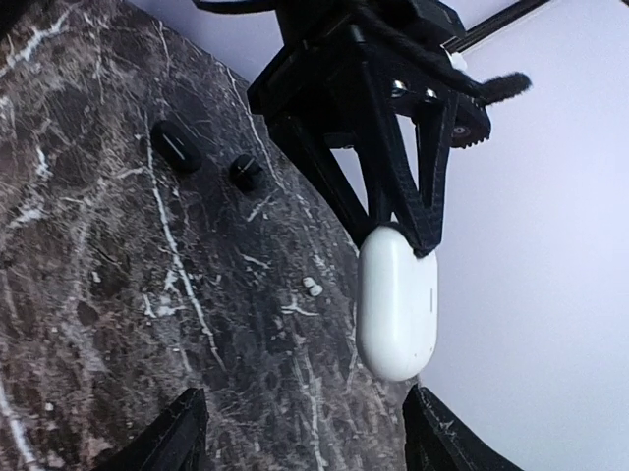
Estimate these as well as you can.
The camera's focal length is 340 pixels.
dist the spot at pixel column 471, row 249 to the spot at pixel column 354, row 294?
a: 10.4 cm
b: 16.9 cm
c: 27.7 cm
-> c
Give me the range from the camera to the spot at pixel column 327, row 170.
a: 14.4 cm
b: 26.6 cm
c: 7.8 cm
-> a
What's the distance to the spot at pixel column 323, row 141 from the camera position?
a: 125.8 cm
b: 61.4 cm
c: 30.0 cm
d: 14.6 cm
-> d
Could you estimate how far the spot at pixel column 597, row 261 is from the camera?
a: 46.0 cm
b: 13.3 cm
c: 7.1 cm
d: 24.7 cm
-> a
Estimate how far from the lens the spot at pixel column 354, row 294 is.
a: 26.2 cm
b: 52.6 cm
-> b
which of the spot at pixel column 173, row 50 and the spot at pixel column 471, row 249 does the camera see from farther away
a: the spot at pixel column 173, row 50
b: the spot at pixel column 471, row 249
-> b
